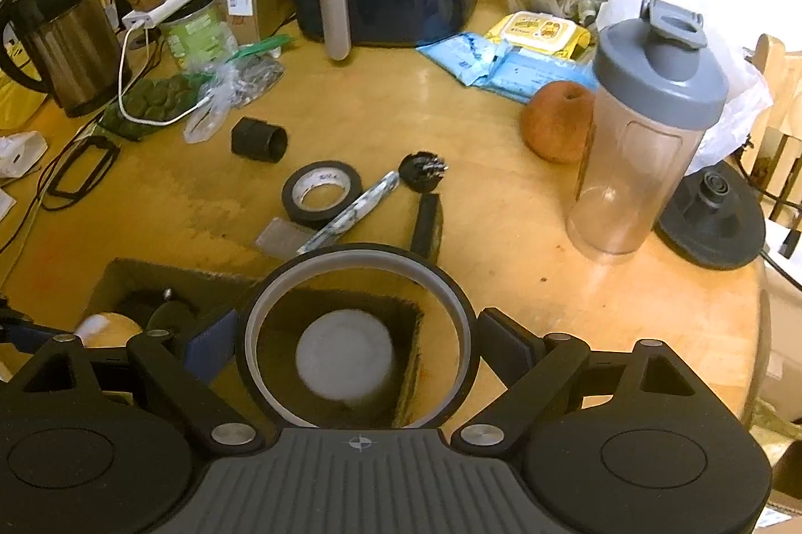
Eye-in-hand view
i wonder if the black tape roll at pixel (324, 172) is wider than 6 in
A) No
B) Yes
A

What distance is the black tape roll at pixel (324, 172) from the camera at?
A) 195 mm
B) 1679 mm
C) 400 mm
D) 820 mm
C

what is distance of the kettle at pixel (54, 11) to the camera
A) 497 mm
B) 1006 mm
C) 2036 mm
A

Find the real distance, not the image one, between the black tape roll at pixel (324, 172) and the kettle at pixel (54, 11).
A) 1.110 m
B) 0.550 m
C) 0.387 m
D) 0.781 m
B

